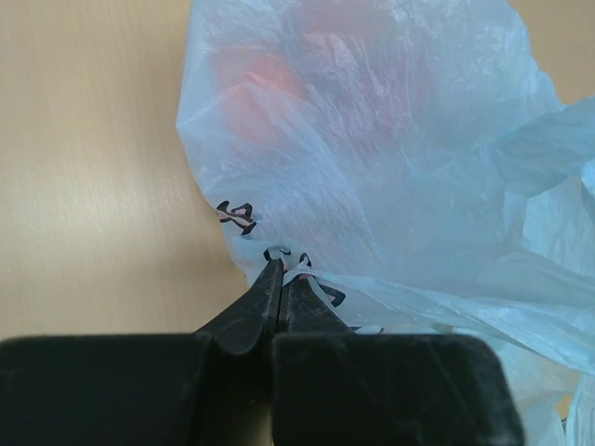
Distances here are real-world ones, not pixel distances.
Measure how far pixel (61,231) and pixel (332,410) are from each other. 10.3 inches.
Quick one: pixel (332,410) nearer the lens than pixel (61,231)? Yes.
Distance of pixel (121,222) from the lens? 9.8 inches.
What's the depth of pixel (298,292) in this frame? 4.2 inches.
